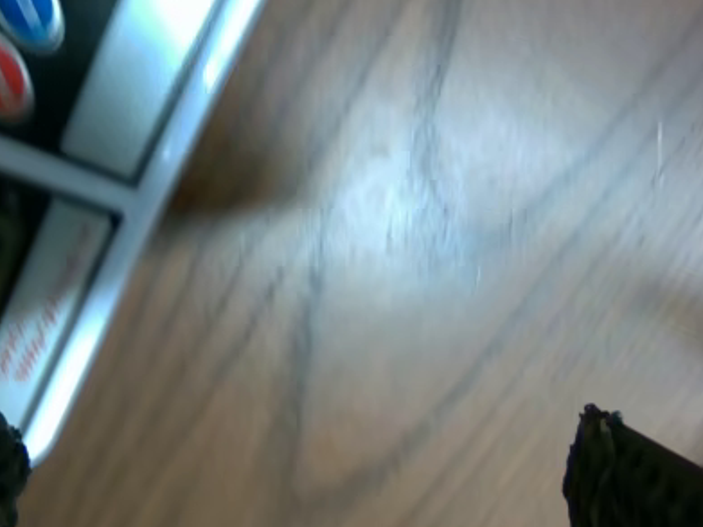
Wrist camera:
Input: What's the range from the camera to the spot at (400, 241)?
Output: 16.1 centimeters
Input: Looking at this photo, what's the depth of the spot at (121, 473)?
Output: 16.0 centimeters
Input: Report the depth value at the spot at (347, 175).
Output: 14.8 centimeters
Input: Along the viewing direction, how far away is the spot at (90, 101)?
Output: 10.5 centimeters
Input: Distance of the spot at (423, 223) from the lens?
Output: 16.1 centimeters
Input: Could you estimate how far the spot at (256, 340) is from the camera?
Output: 15.8 centimeters
